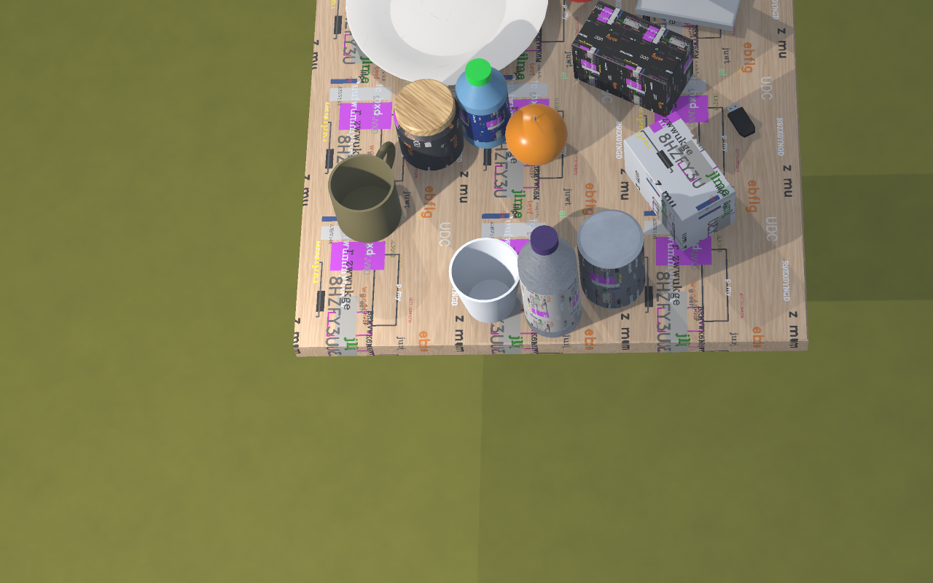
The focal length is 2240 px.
Input: Whats the length of the box at (679, 181)
Roughly is fine. Write numbers in words.
Output: Fourteen centimetres.
Input: Check whether the width of the bottle at (483, 104) is under 12 centimetres. Yes or no?
Output: Yes.
Input: Give your best guess for how wide the can is. Roughly is fine. Write numbers in words.
Output: Seven centimetres.
Input: Say the depth of the can. Roughly is fine. Write numbers in words.
Output: Two hundred forty-seven centimetres.
Input: The box at (679, 181) width? Roughly is fine. Write numbers in words.
Output: Nine centimetres.
